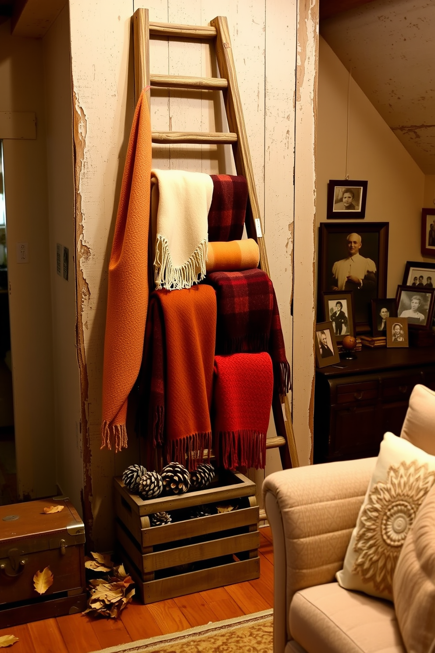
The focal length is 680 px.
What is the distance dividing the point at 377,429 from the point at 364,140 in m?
1.50

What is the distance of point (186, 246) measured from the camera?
2.36 m

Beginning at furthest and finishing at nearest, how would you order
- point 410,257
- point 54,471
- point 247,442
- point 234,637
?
point 410,257 → point 54,471 → point 247,442 → point 234,637

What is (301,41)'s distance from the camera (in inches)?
104

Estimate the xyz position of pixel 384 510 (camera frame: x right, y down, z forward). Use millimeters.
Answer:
(403, 443, 1634)

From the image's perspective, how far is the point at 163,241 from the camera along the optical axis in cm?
230

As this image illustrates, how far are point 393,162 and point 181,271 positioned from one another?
182 centimetres

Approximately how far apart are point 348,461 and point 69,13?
1.73 m

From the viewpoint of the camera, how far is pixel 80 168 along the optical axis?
2371 mm

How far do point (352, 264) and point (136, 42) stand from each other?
1718mm

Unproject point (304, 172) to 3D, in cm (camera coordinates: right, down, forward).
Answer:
(35, -62, 273)

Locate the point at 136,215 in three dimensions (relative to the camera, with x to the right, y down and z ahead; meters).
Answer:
(-0.27, -0.37, 2.26)

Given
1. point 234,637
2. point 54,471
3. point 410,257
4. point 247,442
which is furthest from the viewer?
point 410,257

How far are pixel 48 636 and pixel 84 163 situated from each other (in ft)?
5.14

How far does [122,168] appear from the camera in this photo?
2424 millimetres

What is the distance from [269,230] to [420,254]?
4.77 ft

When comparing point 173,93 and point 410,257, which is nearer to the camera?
point 173,93

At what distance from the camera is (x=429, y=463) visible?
1637 millimetres

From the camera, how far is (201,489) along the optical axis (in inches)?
96.8

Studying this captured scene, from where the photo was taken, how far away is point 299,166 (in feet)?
8.91

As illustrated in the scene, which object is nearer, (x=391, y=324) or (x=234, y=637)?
(x=234, y=637)

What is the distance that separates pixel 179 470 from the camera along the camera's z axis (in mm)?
2363

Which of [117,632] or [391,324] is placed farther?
[391,324]
